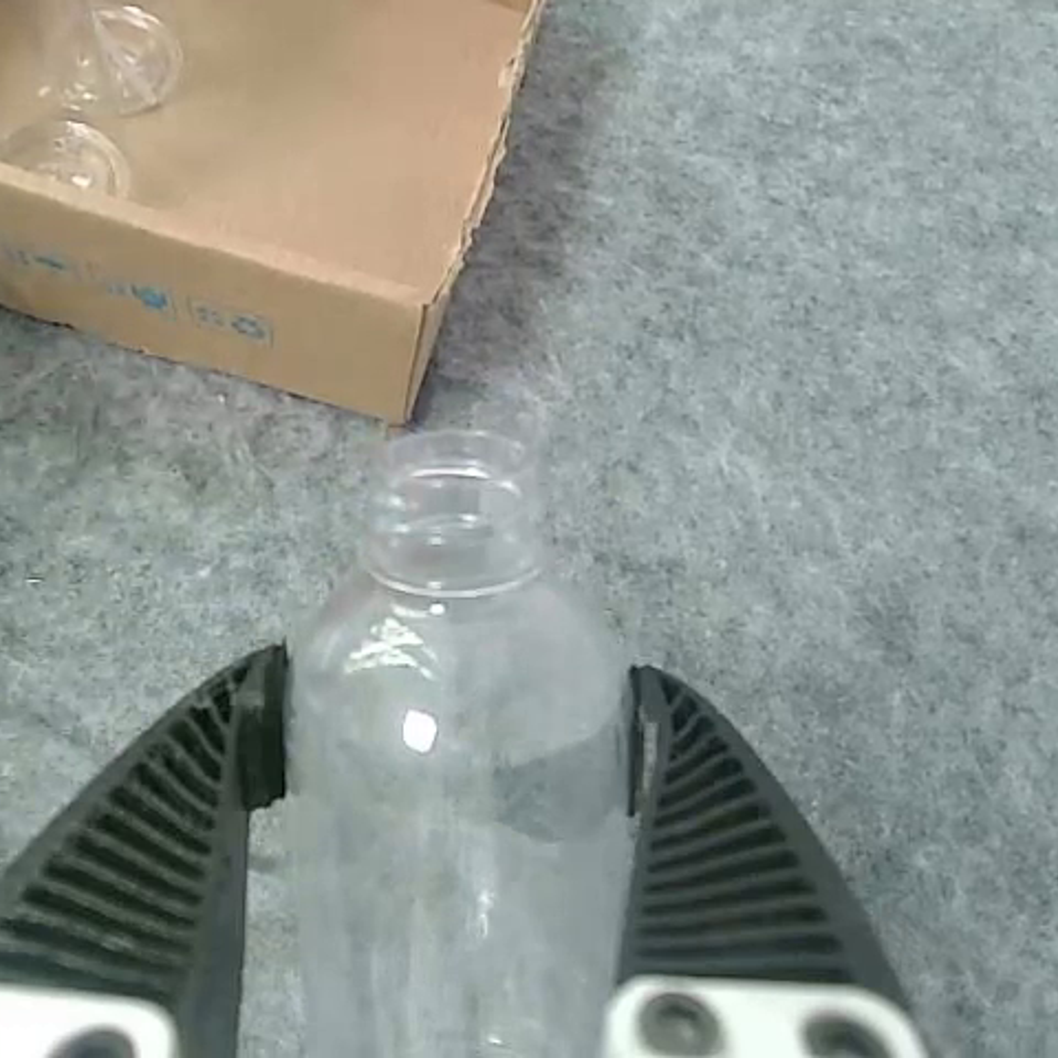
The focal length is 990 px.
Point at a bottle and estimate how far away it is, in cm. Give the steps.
Pixel: (457, 838)
Opposite edges: (287, 745), (627, 745)
Span in pixels = 627 - 287 = 340 px
True span ≈ 4.6 cm
Distance = focal length × true span / span in pixels = 990 × 4.6 / 340 = 13.4 cm
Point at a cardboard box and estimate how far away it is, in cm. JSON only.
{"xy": [272, 298], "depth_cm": 21.3}
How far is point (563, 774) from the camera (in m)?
0.133
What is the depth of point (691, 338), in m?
0.269
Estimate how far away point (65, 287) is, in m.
0.235
